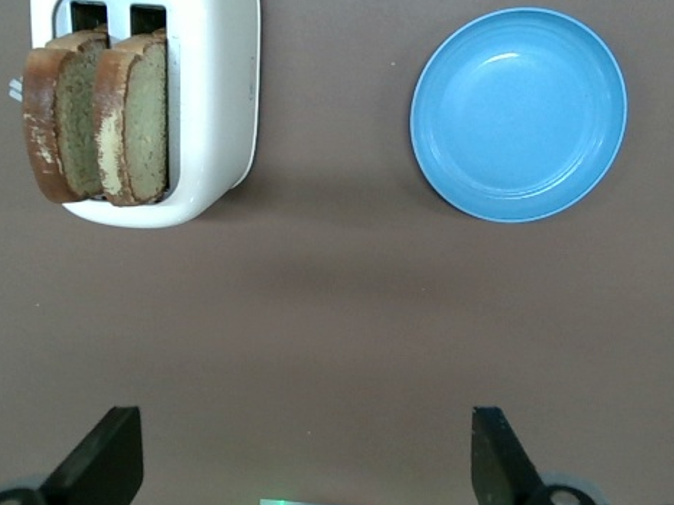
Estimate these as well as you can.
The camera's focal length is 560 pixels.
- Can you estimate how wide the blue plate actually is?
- 0.196 metres
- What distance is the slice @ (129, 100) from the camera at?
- 0.333 metres
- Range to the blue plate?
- 0.530 metres
